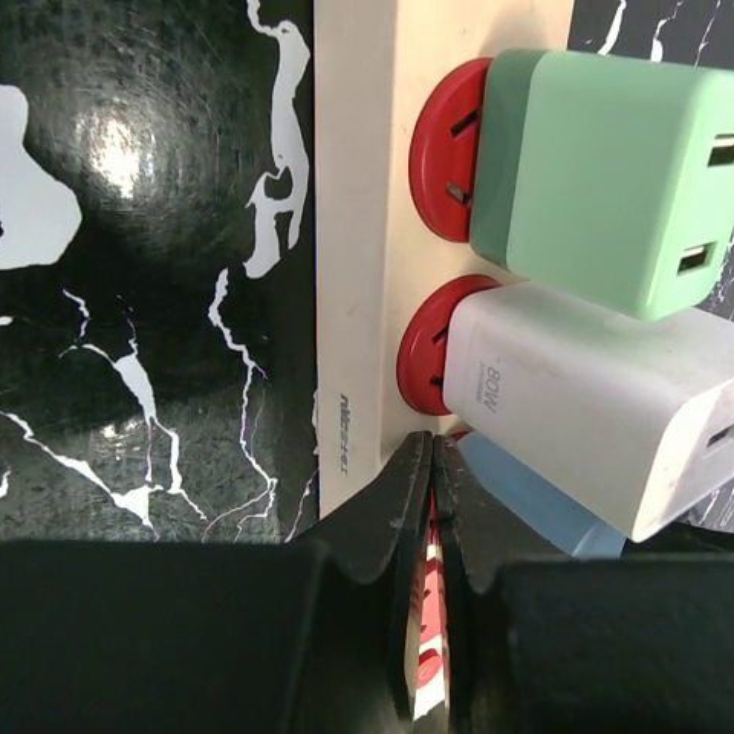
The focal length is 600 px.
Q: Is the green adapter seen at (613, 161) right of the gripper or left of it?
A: right
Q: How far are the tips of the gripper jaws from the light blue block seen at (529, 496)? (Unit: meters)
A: 0.028 m
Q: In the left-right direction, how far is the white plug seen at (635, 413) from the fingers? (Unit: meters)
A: right: 0.037 m
